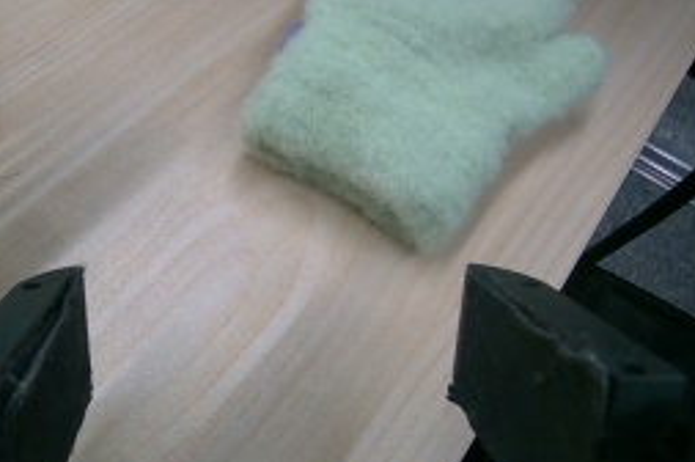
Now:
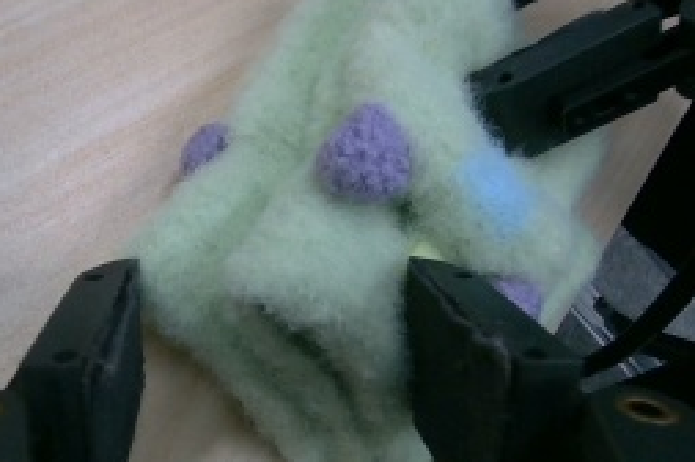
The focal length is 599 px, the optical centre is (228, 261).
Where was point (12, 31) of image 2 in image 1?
[129, 15]
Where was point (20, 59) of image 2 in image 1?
[138, 31]
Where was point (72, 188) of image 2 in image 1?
[193, 103]
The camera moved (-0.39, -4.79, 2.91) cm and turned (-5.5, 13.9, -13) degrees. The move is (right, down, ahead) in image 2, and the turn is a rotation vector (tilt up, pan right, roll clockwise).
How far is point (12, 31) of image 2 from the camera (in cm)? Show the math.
In image 1: (129, 15)
Lens distortion: small
Corrected for the turn = (129, 15) rotated by (5.5, -13.9, 13) degrees = (36, -109)
Disparity in y = -109 - 31 = -140 px
Pixels from centre = -109 - 261 = -370 px
Depth = (focal length × move down - pixels from centre × move ahead) / disparity = (599 × (-4.79) - (-370) × 2.91) / (-140) = (-2869.21 - (-1076.7)) / (-140) = -1792.51 / (-140) = 12.8 cm
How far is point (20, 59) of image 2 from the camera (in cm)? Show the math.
In image 1: (138, 31)
Lens distortion: small
Corrected for the turn = (138, 31) rotated by (5.5, -13.9, 13) degrees = (43, -87)
Disparity in y = -87 - 59 = -146 px
Pixels from centre = -87 - 261 = -348 px
Depth = (focal length × move down - pixels from centre × move ahead) / disparity = (599 × (-4.79) - (-348) × 2.91) / (-146) = (-2869.21 - (-1012.68)) / (-146) = -1856.53 / (-146) = 12.7 cm
